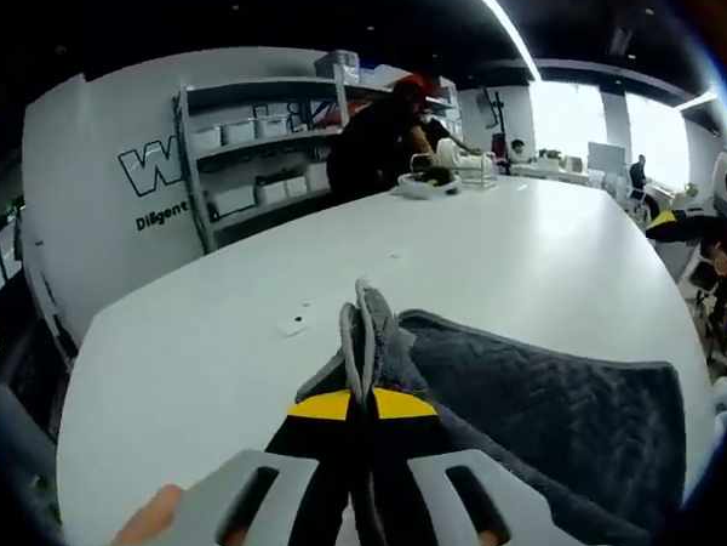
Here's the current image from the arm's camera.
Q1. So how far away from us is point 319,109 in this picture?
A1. 264 cm

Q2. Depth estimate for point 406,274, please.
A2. 42 cm

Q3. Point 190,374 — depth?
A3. 26 cm

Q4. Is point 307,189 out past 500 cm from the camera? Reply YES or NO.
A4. NO

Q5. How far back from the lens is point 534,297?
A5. 30 cm

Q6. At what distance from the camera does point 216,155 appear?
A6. 198 cm

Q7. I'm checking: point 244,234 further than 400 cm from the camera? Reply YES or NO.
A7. NO

